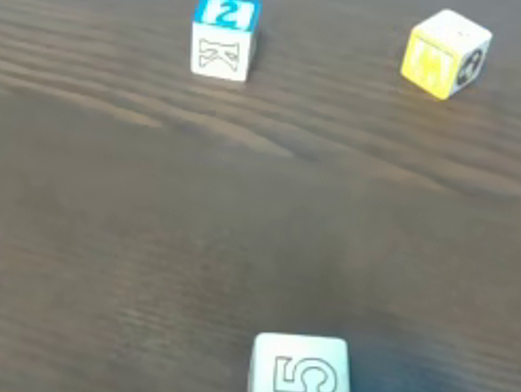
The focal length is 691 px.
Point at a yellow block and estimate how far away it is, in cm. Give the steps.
Location: (445, 51)
Opposite edges: (423, 88), (466, 17)
Size in the image = sqrt((466 - 423)^2 + (88 - 17)^2) = 83 px
Real size ≈ 4.1 cm
Distance = focal length * real size / size in the image = 691 * 4.1 / 83 = 34.1 cm
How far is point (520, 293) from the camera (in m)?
0.277
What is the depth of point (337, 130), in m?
0.334
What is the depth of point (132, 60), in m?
0.354
